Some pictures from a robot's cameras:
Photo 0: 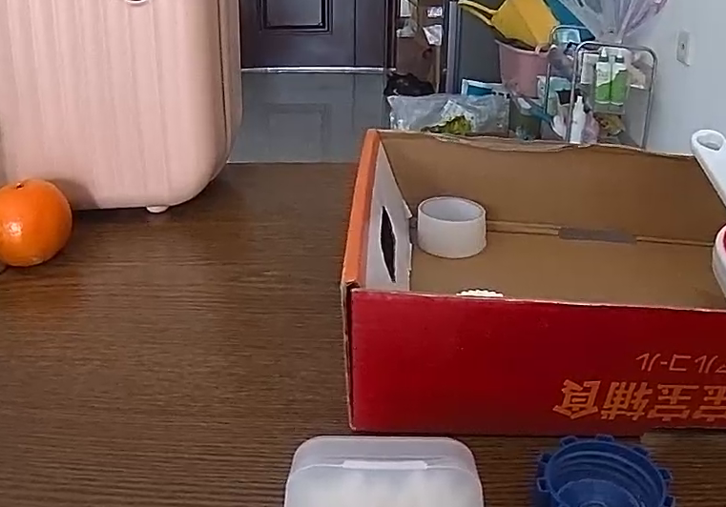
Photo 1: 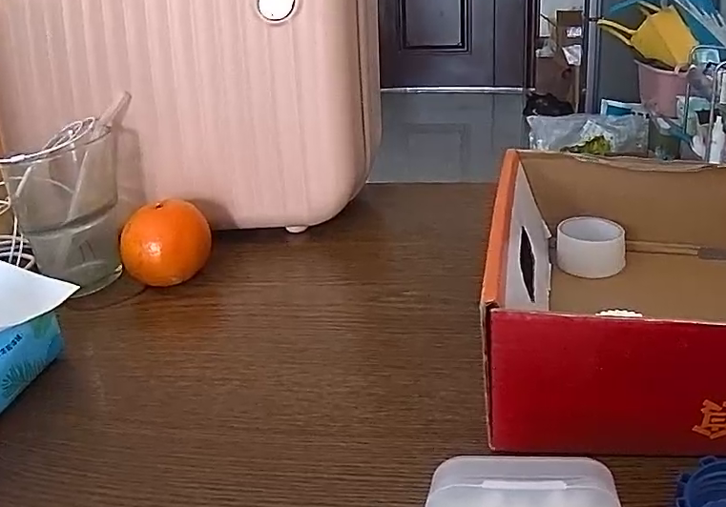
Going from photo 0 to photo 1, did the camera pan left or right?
Left
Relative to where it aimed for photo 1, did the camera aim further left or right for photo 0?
Right
